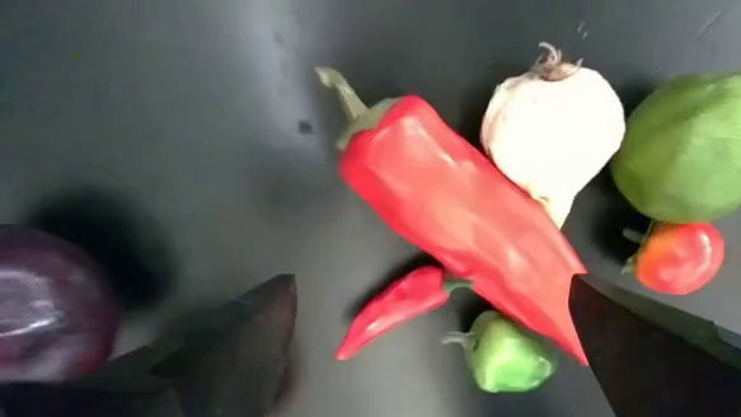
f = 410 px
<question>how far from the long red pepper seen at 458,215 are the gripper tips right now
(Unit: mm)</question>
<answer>Around 33 mm to the long red pepper seen at 458,215.</answer>
